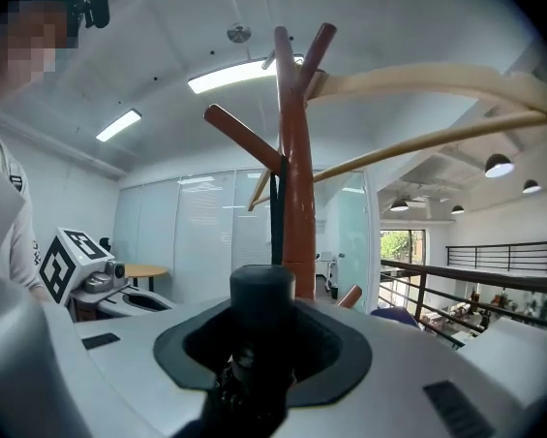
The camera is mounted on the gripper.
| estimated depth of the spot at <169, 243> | 2.3 meters |
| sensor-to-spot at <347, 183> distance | 2.4 meters |
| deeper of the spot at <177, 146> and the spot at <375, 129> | the spot at <177, 146> |
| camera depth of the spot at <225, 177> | 2.3 meters |
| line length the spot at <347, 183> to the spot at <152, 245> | 3.8 meters |
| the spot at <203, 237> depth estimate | 2.2 meters |
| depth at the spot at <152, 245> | 2.3 meters |
